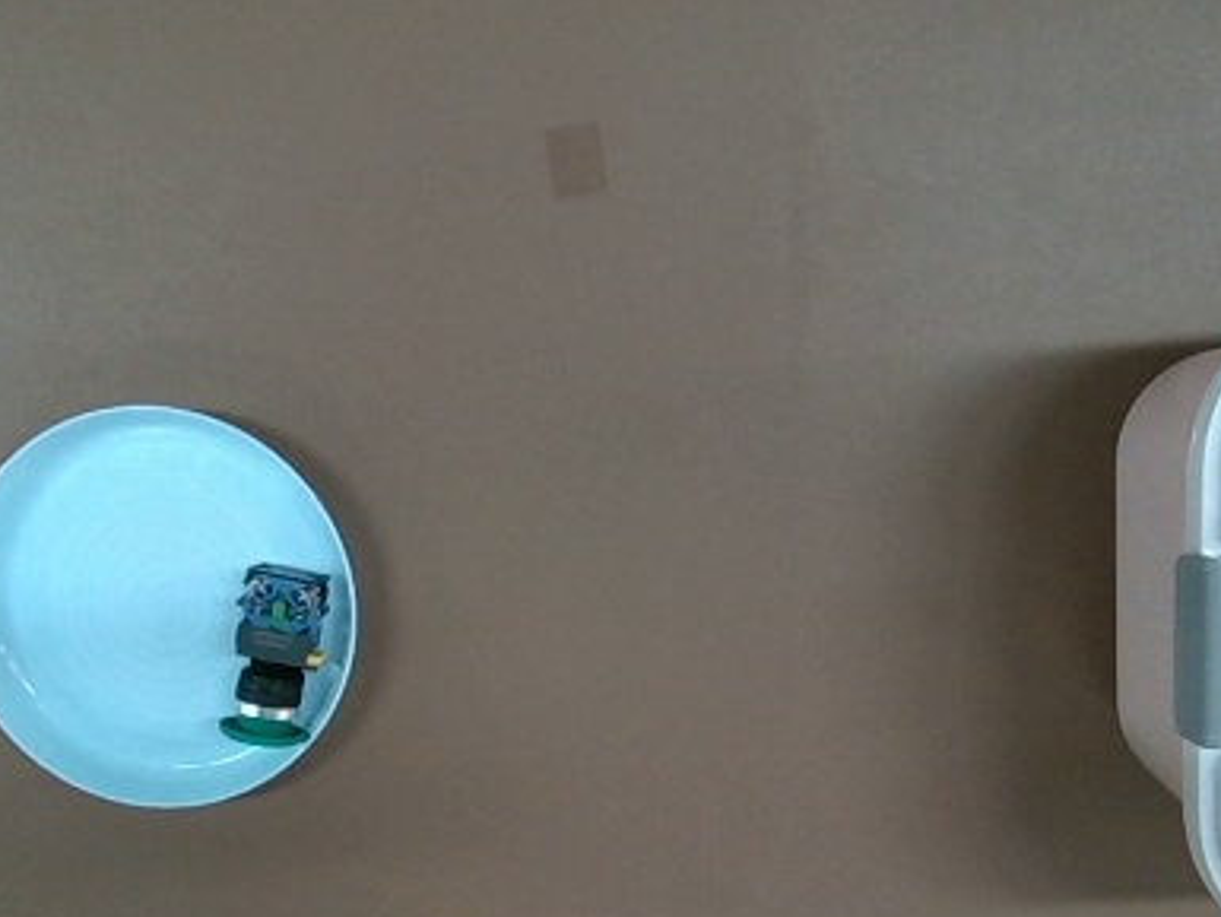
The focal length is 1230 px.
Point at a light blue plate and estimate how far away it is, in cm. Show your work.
Position in the image: (112, 544)
Edges: (153, 407), (153, 807)
Apparent span = 807 - 407 = 400 px
True span ≈ 18.4 cm
Distance from the camera = focal length · true span / apparent span = 1230 · 18.4 / 400 = 56.6 cm
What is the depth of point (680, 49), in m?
0.524
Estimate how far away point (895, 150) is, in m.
0.527
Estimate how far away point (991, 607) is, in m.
0.557
